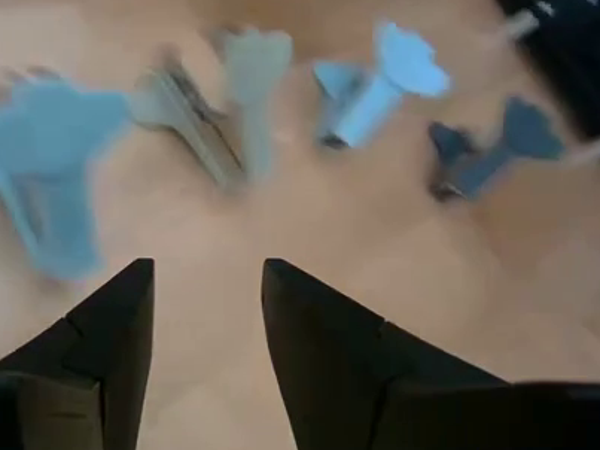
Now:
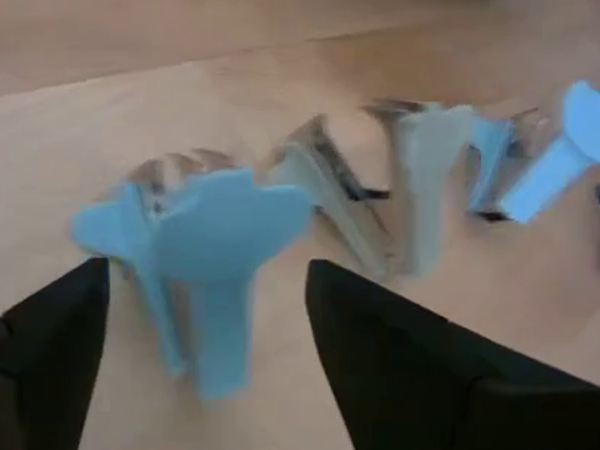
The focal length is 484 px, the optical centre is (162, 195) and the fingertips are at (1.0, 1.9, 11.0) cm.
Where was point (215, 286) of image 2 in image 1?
[55, 180]
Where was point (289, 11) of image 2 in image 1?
out of view
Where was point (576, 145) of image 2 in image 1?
[389, 76]
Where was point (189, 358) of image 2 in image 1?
[40, 241]
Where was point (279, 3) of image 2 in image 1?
out of view
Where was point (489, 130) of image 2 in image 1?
[339, 73]
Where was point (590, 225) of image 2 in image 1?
[421, 154]
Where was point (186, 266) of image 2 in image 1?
[15, 160]
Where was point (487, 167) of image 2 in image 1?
[332, 102]
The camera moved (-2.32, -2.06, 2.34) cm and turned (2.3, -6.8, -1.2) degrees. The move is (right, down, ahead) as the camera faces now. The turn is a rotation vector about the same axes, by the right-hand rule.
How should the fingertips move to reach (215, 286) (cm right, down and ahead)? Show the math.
Same point in image 1: (55, 180)
Lens distortion: small
Corrected for the turn = (55, 180) rotated by (-2.3, 6.8, 1.2) degrees = (114, 198)
Parallax in x = 114 - 215 = -101 px
Pixels from centre = 114 - 162 = -48 px
Depth = (focal length · move right - pixels from centre · move ahead) / parallax = (484 · (-2.32) - (-48) · 2.34) / (-101) = (-1122.88 - (-112.32)) / (-101) = -1010.56 / (-101) = 10.0 cm
Right of the camera = (x - centre x) · depth / focal length = (215 - 162) · 10.0 / 484 = 1.1 cm
Down from the camera = (y - centre y) · depth / focal length = (286 - 195) · 10.0 / 484 = 1.9 cm
From the fingertips = (right, down, depth) - fingertips = (1.1, 1.9, 10.0) - (1.0, 1.9, 11.0) = (0.1, 0.0, -1.0) cm
Between the fingers? yes
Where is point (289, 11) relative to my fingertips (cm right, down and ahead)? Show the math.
Same point in image 1: out of view, so can't triangulate
Depth ≈ 19.3 cm
Right of the camera = (x - centre x) · depth / focal length = (289 - 162) · 19.3 / 484 = 5.1 cm
Down from the camera = (y - centre y) · depth / focal length = (11 - 195) · 19.3 / 484 = -7.3 cm
From the fingertips = (right, down, depth) - fingertips = (5.1, -7.3, 19.3) - (1.0, 1.9, 11.0) = (4.1, -9.2, 8.3) cm
Between the fingers? no
